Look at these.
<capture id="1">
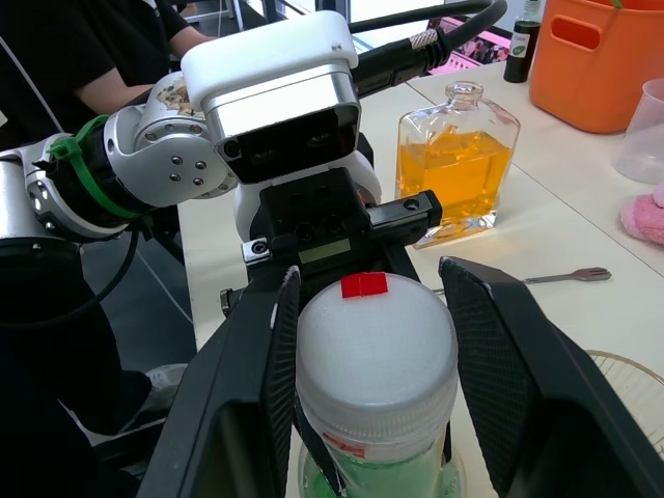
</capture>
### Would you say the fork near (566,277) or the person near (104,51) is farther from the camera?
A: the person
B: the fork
A

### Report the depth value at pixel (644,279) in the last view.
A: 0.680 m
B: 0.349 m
B

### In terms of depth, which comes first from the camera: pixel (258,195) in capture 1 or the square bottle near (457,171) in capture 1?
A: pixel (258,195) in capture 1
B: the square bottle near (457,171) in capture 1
A

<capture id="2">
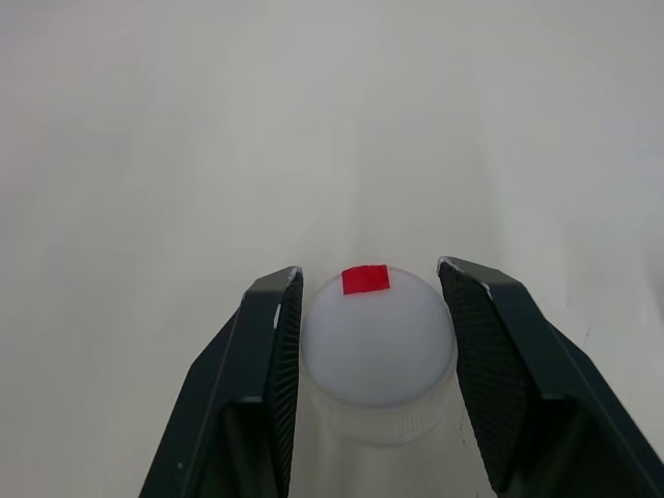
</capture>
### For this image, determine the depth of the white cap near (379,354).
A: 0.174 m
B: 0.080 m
B

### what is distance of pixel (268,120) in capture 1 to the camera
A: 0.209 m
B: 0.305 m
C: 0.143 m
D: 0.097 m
D

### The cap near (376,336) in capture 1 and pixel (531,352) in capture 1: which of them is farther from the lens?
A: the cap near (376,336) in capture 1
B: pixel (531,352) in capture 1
A

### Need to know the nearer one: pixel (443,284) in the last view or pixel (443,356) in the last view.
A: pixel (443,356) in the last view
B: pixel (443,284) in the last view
A

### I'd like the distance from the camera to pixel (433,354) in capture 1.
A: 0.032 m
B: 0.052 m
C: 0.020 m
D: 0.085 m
D

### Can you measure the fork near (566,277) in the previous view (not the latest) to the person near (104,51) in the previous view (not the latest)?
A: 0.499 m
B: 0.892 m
B

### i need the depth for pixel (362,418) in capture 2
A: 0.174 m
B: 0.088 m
B

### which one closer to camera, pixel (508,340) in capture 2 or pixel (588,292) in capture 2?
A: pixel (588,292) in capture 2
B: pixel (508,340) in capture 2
B

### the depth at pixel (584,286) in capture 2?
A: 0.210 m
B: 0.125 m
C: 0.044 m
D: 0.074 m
B

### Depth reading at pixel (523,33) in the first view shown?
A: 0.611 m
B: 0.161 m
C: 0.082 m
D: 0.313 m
A

